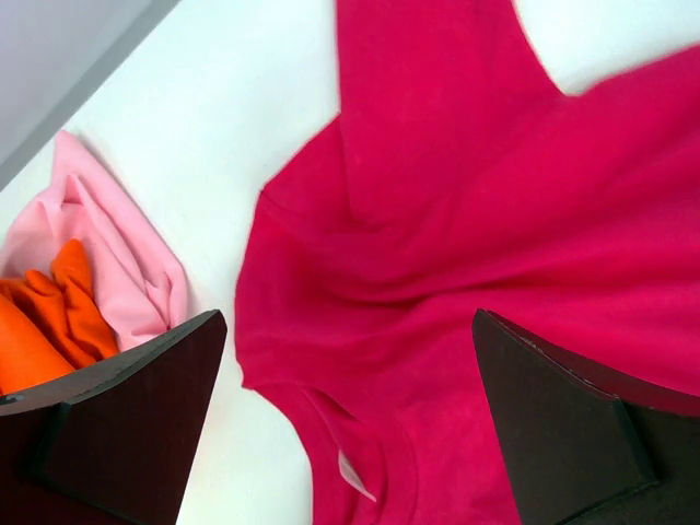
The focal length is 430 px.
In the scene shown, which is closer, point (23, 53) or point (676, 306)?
point (676, 306)

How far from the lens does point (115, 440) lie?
8.2 cm

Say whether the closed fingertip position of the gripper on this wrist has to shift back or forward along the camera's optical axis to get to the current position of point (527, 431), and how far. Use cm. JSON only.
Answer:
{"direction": "back", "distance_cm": 4.4}

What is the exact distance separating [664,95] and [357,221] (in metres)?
0.17

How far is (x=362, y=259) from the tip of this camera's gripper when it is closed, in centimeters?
11.8

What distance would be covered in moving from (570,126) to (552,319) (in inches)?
4.15

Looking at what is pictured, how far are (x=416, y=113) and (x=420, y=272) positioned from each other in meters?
0.10

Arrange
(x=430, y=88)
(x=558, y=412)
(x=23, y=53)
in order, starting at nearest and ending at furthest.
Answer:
(x=558, y=412) → (x=430, y=88) → (x=23, y=53)

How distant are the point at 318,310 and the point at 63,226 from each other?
0.21 m

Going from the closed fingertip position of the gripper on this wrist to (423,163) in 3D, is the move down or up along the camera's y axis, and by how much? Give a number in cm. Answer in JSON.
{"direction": "up", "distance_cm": 8.0}

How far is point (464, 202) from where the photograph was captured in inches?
9.85

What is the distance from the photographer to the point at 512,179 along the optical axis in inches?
9.51

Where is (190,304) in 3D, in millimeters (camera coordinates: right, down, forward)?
(-124, 27, 328)

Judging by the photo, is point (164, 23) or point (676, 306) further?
point (164, 23)

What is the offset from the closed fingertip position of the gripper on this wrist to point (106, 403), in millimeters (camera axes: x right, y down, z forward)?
(-44, 8, -70)

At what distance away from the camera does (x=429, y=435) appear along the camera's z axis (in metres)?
0.27

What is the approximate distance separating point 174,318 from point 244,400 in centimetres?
7.9

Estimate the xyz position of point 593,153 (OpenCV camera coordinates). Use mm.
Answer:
(129, -62, 227)

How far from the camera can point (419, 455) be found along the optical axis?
0.883ft

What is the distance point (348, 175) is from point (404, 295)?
8.3 cm

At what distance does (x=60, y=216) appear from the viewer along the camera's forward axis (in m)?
0.31

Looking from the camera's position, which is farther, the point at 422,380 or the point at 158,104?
the point at 158,104

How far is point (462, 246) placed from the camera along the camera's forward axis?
0.25m

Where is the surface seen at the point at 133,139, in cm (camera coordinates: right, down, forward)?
(-17.2, -10.2, 33.6)

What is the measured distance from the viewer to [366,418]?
276 millimetres

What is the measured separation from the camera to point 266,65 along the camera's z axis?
292mm

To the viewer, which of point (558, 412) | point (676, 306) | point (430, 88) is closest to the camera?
point (558, 412)
